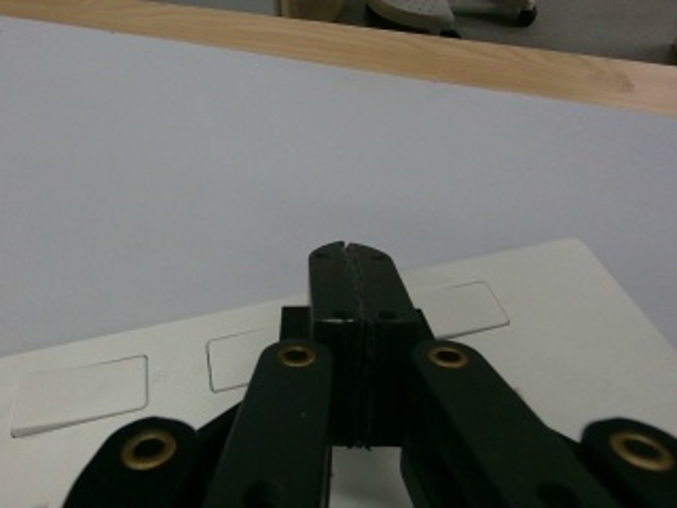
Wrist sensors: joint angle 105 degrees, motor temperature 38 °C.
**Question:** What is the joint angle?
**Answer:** The joint angle is 105 degrees.

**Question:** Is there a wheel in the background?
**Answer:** Yes, a dark wheel is partly visible at the top of the photo.

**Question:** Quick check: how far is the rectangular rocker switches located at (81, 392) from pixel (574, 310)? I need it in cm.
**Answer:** From the rectangular rocker switches located at (81, 392) to pixel (574, 310) it is 11.9 centimetres.

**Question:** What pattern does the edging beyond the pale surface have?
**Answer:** A light wood grain.

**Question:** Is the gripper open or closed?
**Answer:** It's closed.

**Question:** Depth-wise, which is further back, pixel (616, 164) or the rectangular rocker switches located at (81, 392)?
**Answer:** When pixel (616, 164) and the rectangular rocker switches located at (81, 392) are compared by camera distance, the farther is pixel (616, 164).

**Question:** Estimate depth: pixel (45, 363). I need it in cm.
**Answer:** Looking through the camera, pixel (45, 363) is about 10.4 centimetres away.

